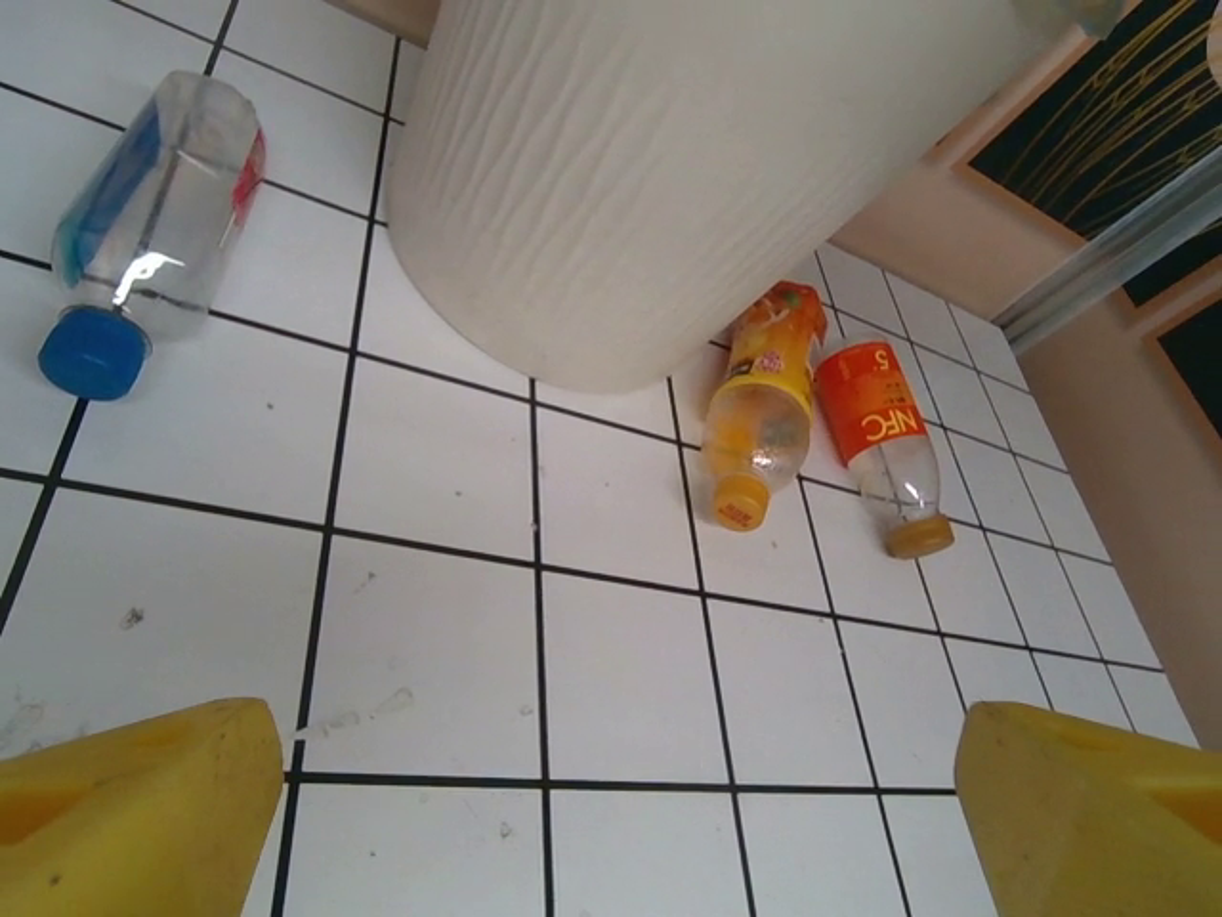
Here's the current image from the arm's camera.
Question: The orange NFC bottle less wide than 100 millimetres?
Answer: yes

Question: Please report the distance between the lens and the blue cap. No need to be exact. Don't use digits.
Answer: two hundred seventy-one millimetres

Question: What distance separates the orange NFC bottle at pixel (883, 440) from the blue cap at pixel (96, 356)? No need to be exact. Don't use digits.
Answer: four hundred forty-two millimetres

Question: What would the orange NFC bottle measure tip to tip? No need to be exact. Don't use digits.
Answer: one hundred fifty-two millimetres

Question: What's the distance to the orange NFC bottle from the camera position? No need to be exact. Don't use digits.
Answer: five hundred ten millimetres

